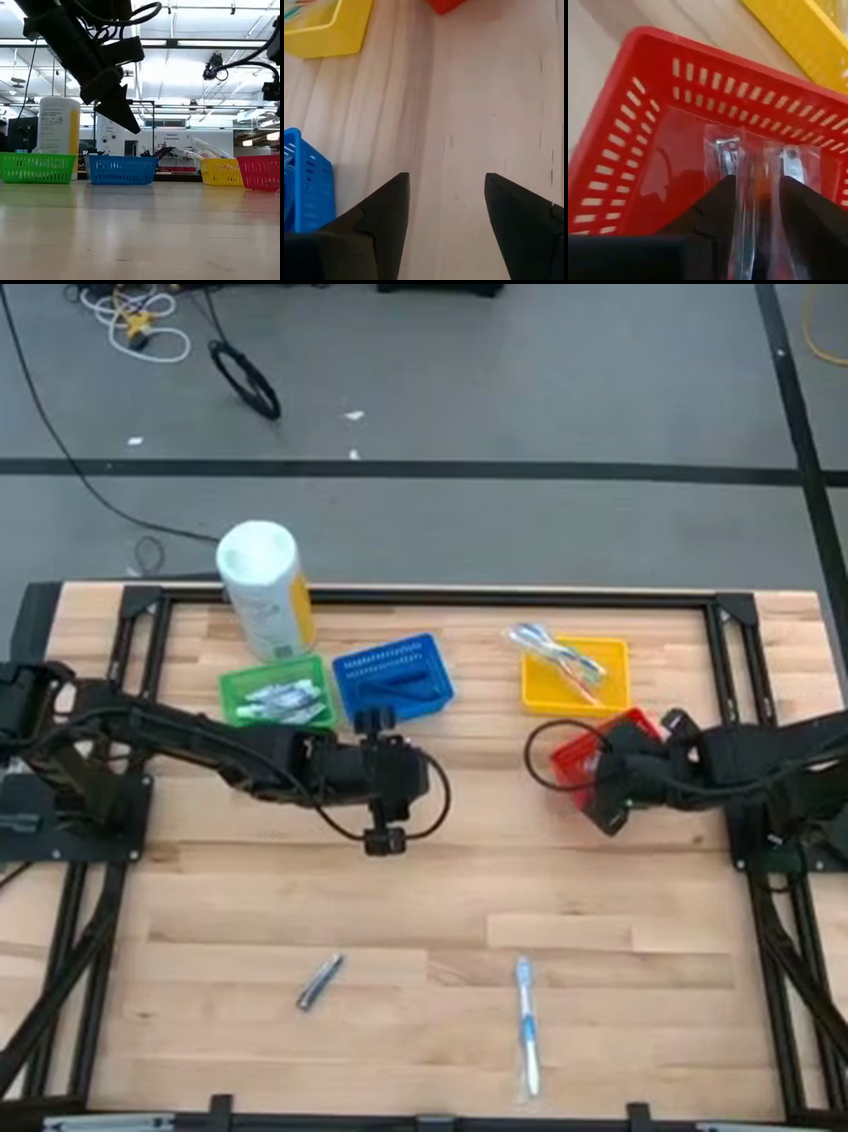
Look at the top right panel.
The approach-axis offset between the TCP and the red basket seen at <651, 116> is 0.04 meters.
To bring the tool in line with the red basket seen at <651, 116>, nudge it left.
